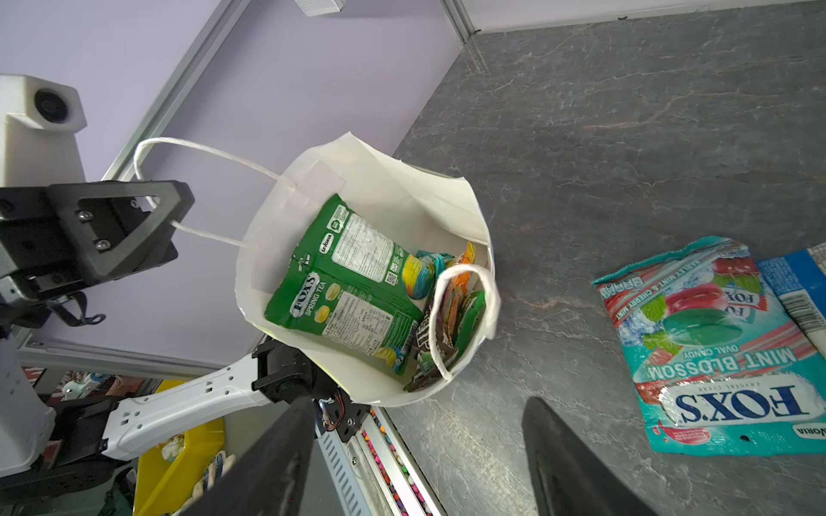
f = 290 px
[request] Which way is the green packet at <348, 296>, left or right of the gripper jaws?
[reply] Left
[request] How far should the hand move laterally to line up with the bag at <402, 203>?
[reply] Left 17 millimetres
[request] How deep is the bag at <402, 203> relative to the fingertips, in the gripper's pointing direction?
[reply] 260 millimetres
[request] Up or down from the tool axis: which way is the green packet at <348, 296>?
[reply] Down
